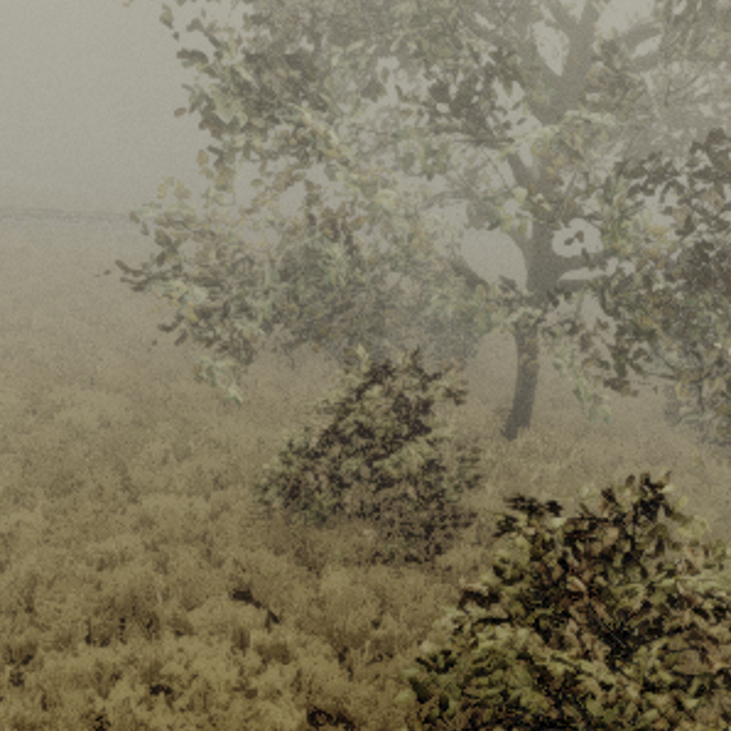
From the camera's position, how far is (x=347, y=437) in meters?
10.5

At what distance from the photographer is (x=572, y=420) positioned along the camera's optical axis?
55.1 feet

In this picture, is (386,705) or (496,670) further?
(386,705)

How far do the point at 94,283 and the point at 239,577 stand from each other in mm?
17512

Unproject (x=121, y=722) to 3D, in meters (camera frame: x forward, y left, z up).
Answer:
(7.04, 2.10, -3.19)

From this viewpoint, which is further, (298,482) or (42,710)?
(298,482)

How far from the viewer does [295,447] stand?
10.4 metres

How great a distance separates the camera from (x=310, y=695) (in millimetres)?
7509

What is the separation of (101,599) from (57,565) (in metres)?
0.71

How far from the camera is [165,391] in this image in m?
15.9

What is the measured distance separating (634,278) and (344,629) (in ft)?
20.5

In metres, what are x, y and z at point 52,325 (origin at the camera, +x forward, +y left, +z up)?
(20.09, 6.94, 0.70)

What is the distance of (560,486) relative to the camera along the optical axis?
1216cm

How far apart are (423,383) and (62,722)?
584 centimetres

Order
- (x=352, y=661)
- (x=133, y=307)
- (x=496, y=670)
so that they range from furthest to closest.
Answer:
(x=133, y=307)
(x=352, y=661)
(x=496, y=670)

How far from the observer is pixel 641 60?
1366cm

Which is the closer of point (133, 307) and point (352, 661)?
point (352, 661)

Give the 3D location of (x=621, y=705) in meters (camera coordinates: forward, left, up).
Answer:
(4.66, -1.66, -2.22)

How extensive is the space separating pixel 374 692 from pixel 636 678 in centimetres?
288

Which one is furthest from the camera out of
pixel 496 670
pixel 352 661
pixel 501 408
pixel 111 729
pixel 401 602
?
pixel 501 408

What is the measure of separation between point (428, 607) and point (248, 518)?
3.16m
